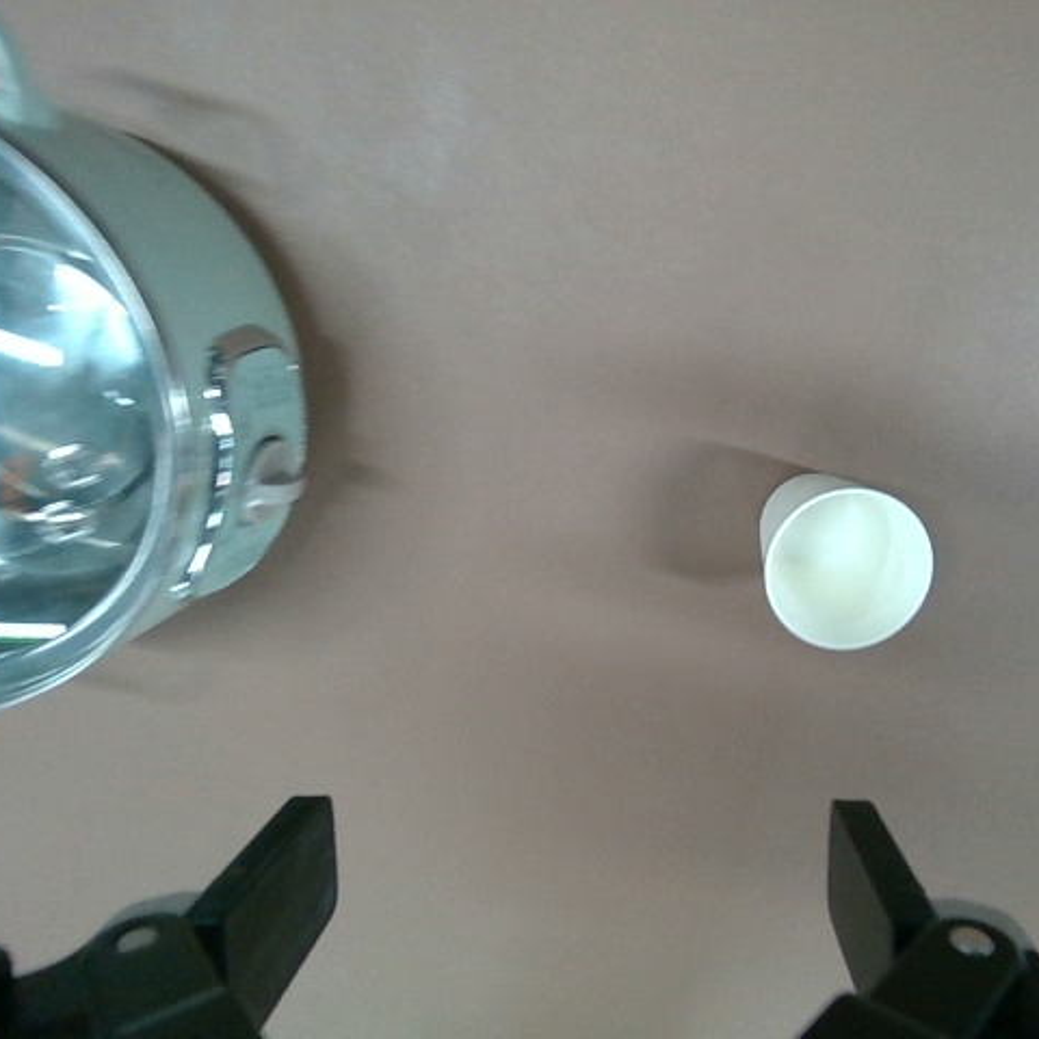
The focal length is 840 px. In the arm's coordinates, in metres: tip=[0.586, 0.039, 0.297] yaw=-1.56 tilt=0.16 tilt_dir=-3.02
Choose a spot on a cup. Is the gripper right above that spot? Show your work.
Cup: at (847, 550)
Going straight down, the gripper lands at: (605, 510)
Error right in the image ≈ 0.118 m
Error up in the image ≈ -0.010 m
Image right, in the arm's axes = (cos(yaw), sin(yaw)) = (cos(-1.56), sin(-1.56)) = (0.011, -1.000)
Image up, in the arm's axes = (-sin(yaw), cos(yaw)) = (1.000, 0.011)
Move = error right × image right + error up × image up = 0.118 × (0.011, -1.000) + (-0.010) × (1.000, 0.011) = (-0.009, -0.118) m
Target = tip + move = (0.586, 0.039) + (-0.009, -0.118) = (0.577, -0.079) m
Length of the move = √((-0.009)² + (-0.118)²) = 0.118 m
Lined up (within 0.02 m)? 0.118 ≥ 0.02, so no
